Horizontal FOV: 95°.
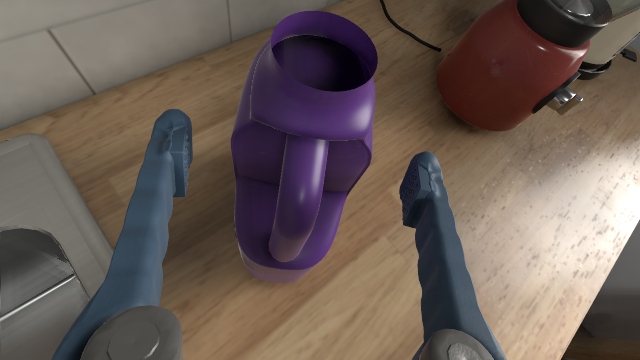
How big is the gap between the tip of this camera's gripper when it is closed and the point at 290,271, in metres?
0.113

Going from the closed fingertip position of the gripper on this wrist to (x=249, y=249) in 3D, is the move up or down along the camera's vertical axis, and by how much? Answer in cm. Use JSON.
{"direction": "down", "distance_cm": 6.9}

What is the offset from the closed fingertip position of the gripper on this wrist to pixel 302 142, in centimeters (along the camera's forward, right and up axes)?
(-2.4, 0.0, 0.4)

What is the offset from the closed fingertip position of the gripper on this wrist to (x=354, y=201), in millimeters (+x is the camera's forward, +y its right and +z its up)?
(216, 55, -43)

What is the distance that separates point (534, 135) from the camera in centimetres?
51.0

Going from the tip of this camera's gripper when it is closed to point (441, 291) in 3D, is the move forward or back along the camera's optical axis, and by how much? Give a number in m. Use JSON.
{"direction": "back", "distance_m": 0.078}

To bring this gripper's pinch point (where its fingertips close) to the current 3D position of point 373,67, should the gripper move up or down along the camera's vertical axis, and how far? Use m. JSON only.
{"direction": "up", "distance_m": 0.042}

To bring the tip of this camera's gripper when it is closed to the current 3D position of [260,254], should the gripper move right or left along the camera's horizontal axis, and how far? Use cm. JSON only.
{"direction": "left", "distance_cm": 3.7}

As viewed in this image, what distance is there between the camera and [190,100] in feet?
1.336

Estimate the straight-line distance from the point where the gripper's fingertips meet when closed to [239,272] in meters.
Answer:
0.209

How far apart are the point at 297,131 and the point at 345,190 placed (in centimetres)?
10.0

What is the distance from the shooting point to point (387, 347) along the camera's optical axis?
12.84 inches

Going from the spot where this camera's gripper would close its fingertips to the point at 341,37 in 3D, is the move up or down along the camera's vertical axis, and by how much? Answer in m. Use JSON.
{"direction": "up", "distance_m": 0.064}

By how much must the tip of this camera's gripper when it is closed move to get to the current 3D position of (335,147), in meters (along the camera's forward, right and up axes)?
(0.001, 0.019, 0.004)

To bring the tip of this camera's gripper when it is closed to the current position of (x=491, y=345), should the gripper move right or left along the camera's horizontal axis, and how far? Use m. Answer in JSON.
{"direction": "right", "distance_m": 0.056}

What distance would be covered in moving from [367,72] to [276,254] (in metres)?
0.136

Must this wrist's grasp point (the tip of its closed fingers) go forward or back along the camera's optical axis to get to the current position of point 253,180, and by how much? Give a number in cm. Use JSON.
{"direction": "forward", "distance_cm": 5.1}

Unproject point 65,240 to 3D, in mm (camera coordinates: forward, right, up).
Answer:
(307, -264, -63)

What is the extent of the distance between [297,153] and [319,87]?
149 millimetres

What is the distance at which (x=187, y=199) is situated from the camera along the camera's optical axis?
0.351 metres
